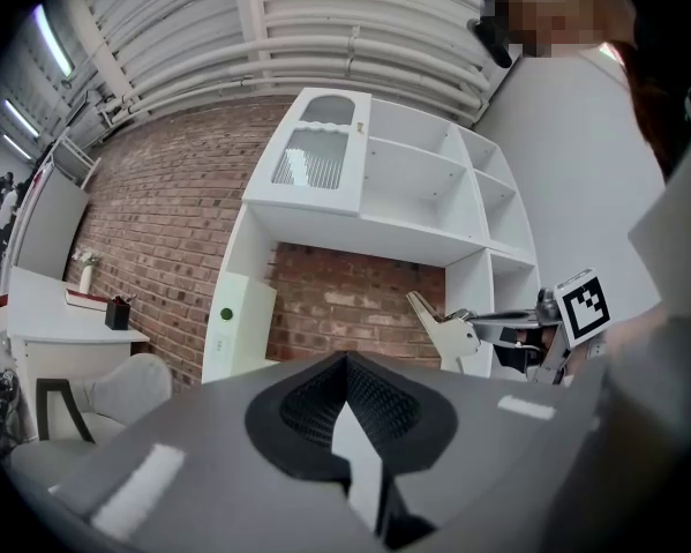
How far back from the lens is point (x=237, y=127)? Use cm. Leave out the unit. 83.5
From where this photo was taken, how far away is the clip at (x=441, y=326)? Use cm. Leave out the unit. 23.5
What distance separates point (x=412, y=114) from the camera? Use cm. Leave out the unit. 58.5
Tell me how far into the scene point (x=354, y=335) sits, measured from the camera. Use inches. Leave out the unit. 25.9
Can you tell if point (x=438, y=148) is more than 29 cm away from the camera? yes
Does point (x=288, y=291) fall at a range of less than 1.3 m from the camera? yes
